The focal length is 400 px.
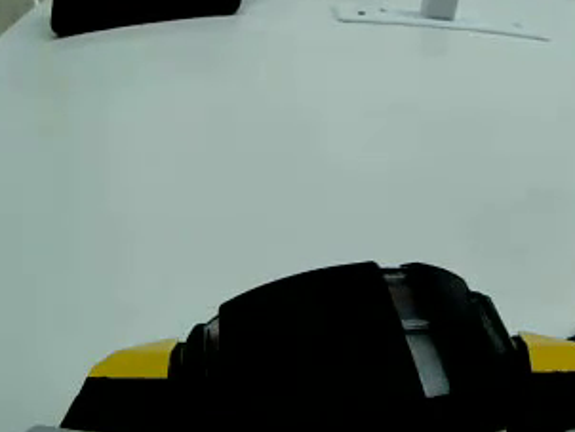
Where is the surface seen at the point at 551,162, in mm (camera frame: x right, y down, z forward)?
(184, -32, 239)

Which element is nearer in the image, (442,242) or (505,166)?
(442,242)

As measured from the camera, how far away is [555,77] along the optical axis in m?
0.34

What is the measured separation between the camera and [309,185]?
0.735 ft

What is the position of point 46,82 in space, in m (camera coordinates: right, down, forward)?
(-0.223, -0.106, 0.306)

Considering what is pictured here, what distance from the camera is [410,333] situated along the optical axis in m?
0.07

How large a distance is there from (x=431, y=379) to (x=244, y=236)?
14.3cm

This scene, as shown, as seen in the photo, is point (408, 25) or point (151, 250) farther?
point (408, 25)

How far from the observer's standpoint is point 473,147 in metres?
0.25

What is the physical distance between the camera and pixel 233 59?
0.33m

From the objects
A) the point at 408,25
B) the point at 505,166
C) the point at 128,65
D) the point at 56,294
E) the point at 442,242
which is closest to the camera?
the point at 56,294

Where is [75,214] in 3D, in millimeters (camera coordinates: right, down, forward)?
(-119, 4, 205)

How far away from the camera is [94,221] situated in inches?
7.95

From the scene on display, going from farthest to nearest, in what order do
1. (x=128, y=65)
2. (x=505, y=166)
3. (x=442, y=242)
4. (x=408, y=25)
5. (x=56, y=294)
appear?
(x=408, y=25) > (x=128, y=65) > (x=505, y=166) > (x=442, y=242) > (x=56, y=294)

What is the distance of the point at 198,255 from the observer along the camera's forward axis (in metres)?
0.19

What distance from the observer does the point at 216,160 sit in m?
0.24

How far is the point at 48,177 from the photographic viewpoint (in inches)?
8.81

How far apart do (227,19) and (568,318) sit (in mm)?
411

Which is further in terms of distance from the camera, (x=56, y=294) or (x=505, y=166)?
(x=505, y=166)

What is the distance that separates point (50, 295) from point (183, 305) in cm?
6.9

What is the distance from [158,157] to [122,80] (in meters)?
0.12

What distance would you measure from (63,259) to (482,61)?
393 millimetres

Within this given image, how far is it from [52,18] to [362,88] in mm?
368
